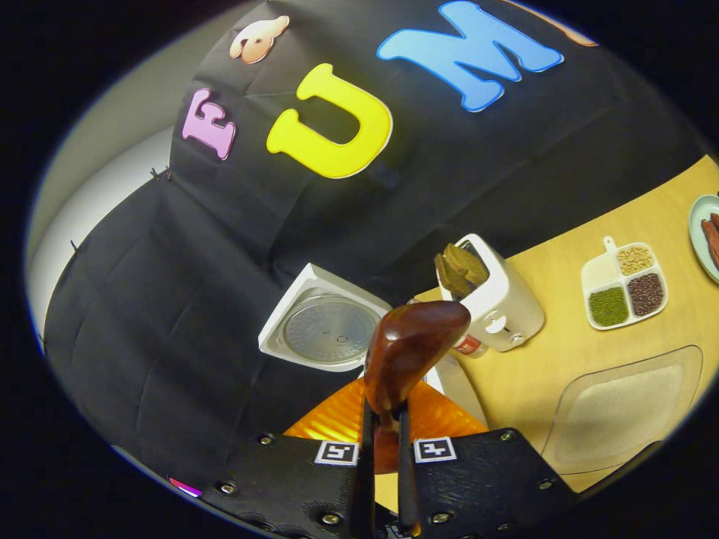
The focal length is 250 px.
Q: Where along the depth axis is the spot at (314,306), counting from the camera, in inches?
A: 14.9 in
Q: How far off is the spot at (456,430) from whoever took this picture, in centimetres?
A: 7.2 cm
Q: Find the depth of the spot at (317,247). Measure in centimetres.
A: 78.2 cm
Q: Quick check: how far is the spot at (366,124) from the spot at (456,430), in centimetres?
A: 55.5 cm
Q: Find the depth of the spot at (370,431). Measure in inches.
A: 3.0 in
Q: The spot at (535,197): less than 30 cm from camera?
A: no
